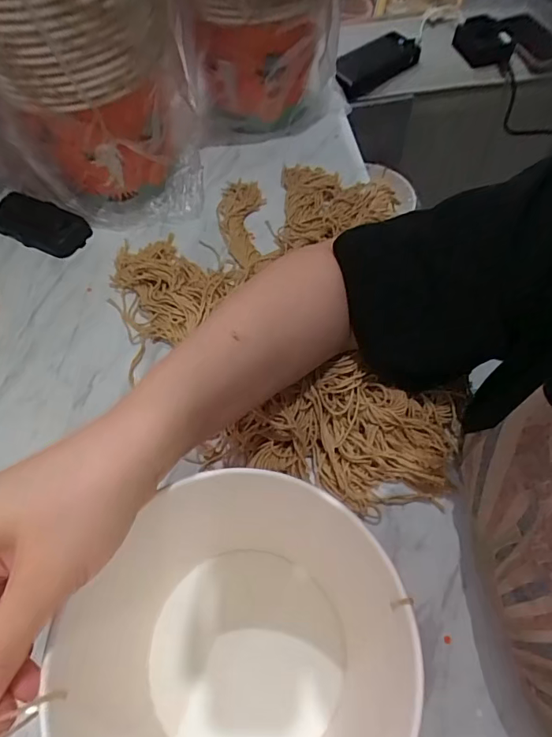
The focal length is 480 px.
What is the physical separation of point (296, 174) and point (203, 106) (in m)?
0.13

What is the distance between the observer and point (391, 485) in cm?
38.2

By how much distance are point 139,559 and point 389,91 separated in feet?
2.47

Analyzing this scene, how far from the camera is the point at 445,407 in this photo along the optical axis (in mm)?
389

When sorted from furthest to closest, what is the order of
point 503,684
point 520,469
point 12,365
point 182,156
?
point 182,156
point 12,365
point 503,684
point 520,469

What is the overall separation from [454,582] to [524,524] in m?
0.09

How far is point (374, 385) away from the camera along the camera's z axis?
38.6cm

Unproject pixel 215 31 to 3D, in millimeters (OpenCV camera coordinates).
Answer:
(-60, -333, 477)

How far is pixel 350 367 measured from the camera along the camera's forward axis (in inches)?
15.03

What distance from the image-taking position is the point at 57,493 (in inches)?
7.72

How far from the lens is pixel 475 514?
1.027ft

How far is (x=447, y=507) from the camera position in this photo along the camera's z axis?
0.37 meters

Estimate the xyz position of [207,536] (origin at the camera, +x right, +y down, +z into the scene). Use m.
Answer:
(-0.050, 0.123, 0.353)

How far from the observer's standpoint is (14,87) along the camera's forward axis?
40.2 centimetres

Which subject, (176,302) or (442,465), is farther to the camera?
(176,302)

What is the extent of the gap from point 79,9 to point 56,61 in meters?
0.04

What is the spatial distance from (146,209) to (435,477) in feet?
1.30

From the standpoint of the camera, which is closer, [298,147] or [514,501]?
[514,501]

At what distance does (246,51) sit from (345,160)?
0.622 ft

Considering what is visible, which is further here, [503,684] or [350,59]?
[350,59]

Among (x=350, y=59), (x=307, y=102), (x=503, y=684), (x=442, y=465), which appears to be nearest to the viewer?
(x=503, y=684)

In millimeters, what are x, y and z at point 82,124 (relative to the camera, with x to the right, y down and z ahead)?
(-173, -218, 430)

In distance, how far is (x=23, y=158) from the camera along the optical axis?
46.2 centimetres
